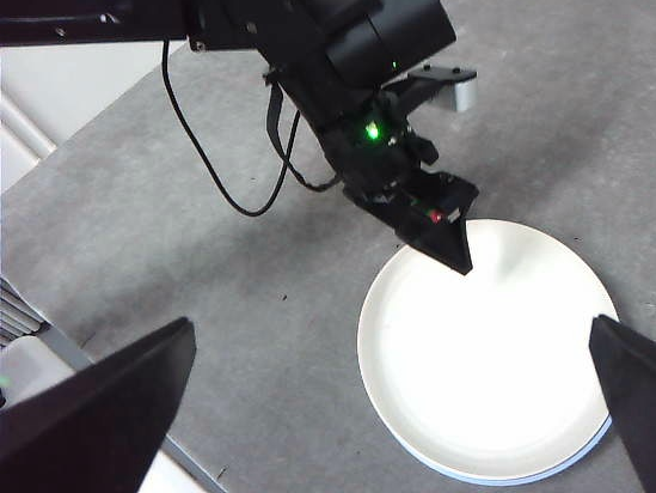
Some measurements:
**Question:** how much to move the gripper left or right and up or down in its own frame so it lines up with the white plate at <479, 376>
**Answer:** Right: 7.0 centimeters; down: 21.3 centimeters.

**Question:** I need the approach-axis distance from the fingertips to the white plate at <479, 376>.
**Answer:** About 24.8 centimeters.

